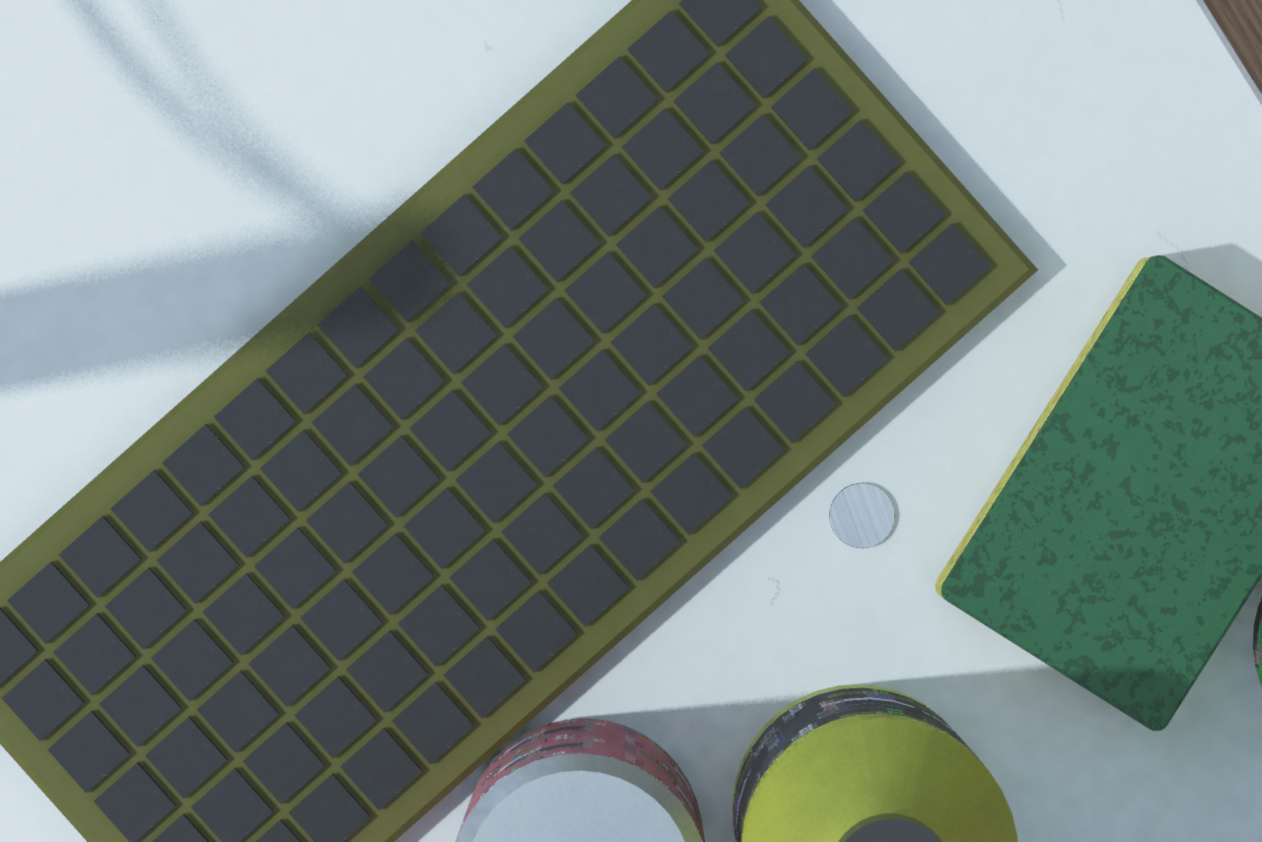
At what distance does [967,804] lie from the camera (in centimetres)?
113.5

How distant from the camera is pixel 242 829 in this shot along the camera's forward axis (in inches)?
49.46

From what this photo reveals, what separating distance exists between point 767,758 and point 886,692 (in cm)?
7.1

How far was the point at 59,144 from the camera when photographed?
127.1 cm

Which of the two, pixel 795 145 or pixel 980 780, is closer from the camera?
pixel 980 780

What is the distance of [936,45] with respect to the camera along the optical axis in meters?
1.27

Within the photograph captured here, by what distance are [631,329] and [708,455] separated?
0.04 metres

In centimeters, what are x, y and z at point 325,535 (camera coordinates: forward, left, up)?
(125.5, 8.4, -3.2)

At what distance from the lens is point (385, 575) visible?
4.118 ft

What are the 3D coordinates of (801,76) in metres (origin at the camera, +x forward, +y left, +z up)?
(1.256, -0.047, 0.095)

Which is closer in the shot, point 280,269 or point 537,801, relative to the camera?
point 537,801

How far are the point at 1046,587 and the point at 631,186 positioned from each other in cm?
15.8

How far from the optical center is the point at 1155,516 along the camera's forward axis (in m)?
1.24

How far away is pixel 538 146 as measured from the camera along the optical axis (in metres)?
1.25

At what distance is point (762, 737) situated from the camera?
49.06 inches

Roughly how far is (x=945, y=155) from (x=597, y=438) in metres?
0.12
